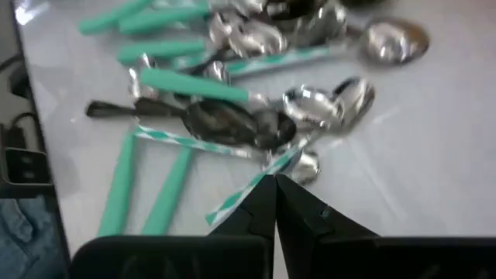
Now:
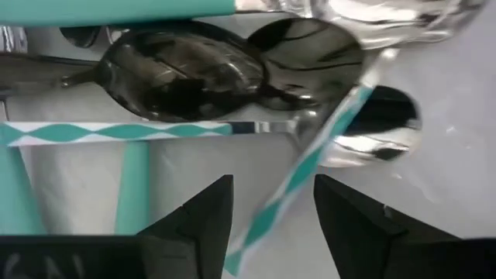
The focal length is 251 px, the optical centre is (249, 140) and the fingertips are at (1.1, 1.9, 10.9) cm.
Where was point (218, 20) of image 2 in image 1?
[240, 103]
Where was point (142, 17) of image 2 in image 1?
[207, 95]
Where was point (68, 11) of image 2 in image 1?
[178, 86]
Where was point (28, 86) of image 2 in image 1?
[154, 113]
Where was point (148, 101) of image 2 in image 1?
[198, 130]
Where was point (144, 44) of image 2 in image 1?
[205, 106]
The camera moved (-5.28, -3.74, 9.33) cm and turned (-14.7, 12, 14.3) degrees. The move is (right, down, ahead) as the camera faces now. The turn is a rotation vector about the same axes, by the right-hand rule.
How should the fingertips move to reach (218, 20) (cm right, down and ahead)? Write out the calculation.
Same point in image 1: (240, 103)
Lens distortion: small
Without the rotation = (240, 103) rotated by (14.7, -12, -14.3) degrees = (165, 42)
Parallax in x = 165 - 218 = -53 px
Pixels from centre = 165 - 249 = -84 px
Depth = (focal length · move right - pixels from centre · move ahead) / parallax = (251 · (-5.28) - (-84) · 9.33) / (-53) = (-1325.28 - (-783.72)) / (-53) = -541.56 / (-53) = 10.2 cm
Right of the camera = (x - centre x) · depth / focal length = (218 - 249) · 10.2 / 251 = -1.3 cm
Down from the camera = (y - centre y) · depth / focal length = (20 - 140) · 10.2 / 251 = -4.9 cm
From the fingertips = (right, down, depth) - fingertips = (-1.3, -4.9, 10.2) - (1.1, 1.9, 10.9) = (-2.4, -6.8, -0.7) cm
Would the fingertips close on that exact spot? no
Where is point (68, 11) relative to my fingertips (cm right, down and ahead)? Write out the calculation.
Same point in image 1: (178, 86)
Lens distortion: small, but the shift is too small to rely on once the turn is undone
Depth ≈ 10.1 cm
Right of the camera ≈ -7.4 cm
Down from the camera ≈ -5.3 cm
From the fingertips = (right, down, depth) - fingertips = (-7.4, -5.3, 10.1) - (1.1, 1.9, 10.9) = (-8.5, -7.2, -0.8) cm
Would the fingertips close on that exact spot? no
